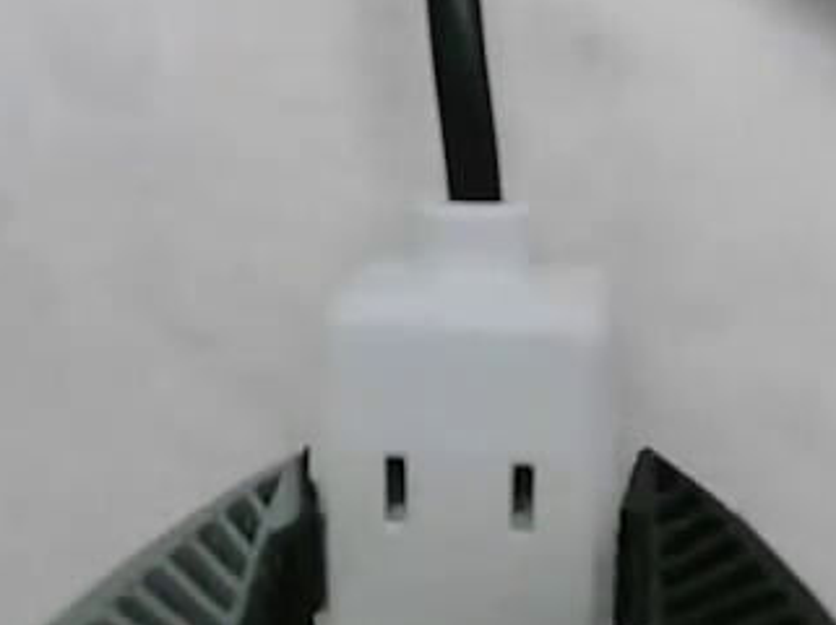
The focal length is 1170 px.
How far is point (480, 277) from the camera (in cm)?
11.2
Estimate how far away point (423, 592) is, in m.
0.11
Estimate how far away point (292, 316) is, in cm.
13.6
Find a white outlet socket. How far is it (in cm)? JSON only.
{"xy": [470, 360], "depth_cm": 10.8}
